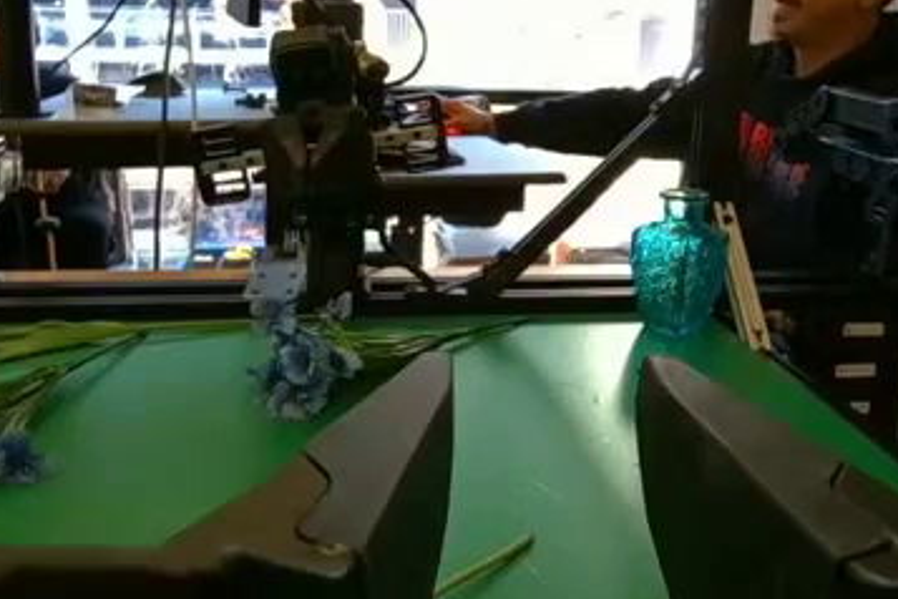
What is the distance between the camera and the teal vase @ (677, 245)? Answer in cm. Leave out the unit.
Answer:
74.5
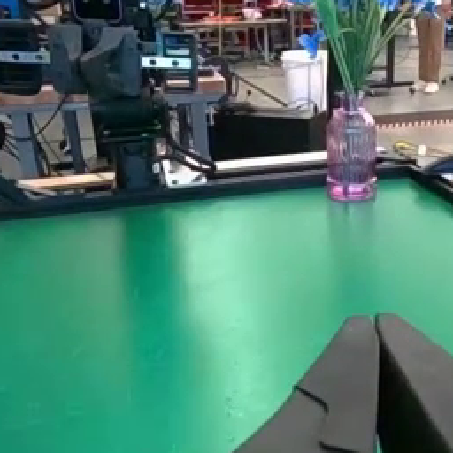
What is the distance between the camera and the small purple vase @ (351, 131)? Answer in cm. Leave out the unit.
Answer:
69.9
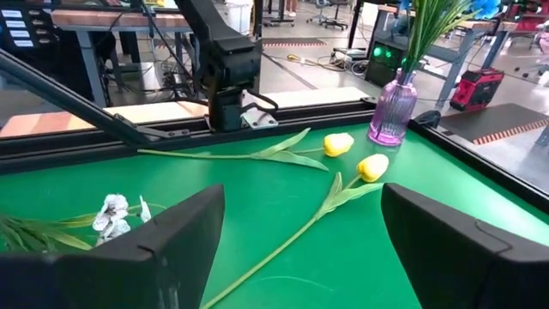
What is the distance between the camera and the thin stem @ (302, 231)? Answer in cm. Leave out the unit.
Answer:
32.0
